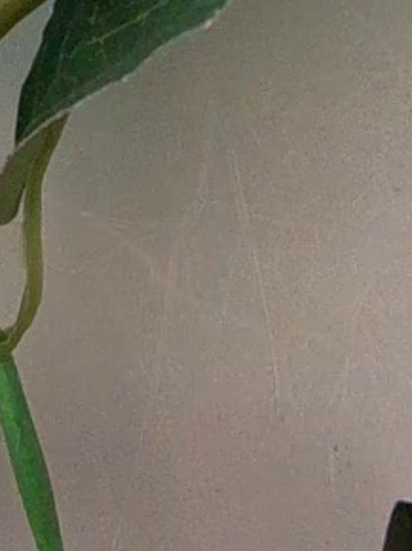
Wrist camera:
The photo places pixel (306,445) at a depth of 12.9 cm.
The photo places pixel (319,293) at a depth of 12.8 cm.
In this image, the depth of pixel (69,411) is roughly 12.3 cm.
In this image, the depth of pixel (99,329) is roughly 12.3 cm.
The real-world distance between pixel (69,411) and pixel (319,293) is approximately 4.5 cm.
